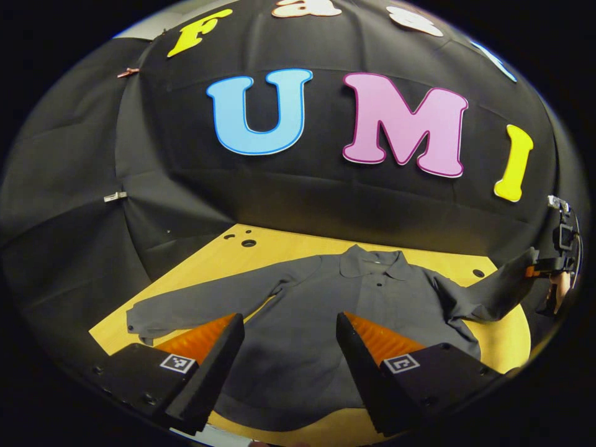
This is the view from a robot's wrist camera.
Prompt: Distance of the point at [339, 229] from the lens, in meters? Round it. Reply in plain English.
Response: Relative to the camera, the point at [339, 229] sits at a depth of 0.66 m.

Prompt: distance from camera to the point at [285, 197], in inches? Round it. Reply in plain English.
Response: From where the picture was taken, the point at [285, 197] is about 25 in away.

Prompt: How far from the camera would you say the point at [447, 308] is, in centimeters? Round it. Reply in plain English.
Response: The distance between the lens and the point at [447, 308] is 34 cm.

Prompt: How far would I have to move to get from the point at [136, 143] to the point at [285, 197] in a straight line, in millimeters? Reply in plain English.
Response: The segment joining the point at [136, 143] and the point at [285, 197] has a length of 719 mm.

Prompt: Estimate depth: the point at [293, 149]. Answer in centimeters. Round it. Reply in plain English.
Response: The range from the camera to the point at [293, 149] is 54 cm.

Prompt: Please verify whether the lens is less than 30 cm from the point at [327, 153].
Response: No.

